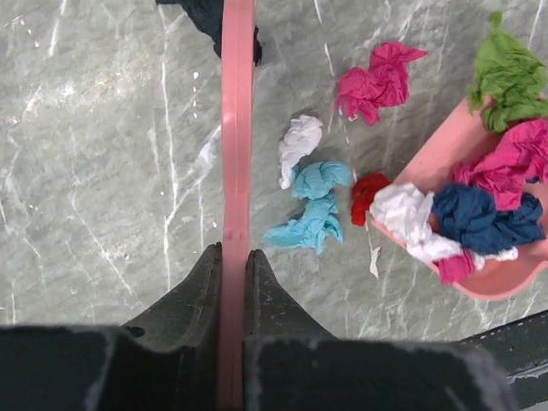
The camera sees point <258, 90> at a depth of 31.9 centimeters.
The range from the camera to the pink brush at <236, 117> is 13.7 centimeters.
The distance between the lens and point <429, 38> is 32.9 centimeters.
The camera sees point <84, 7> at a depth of 28.0 centimeters.
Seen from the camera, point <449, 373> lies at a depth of 3.5 centimeters.
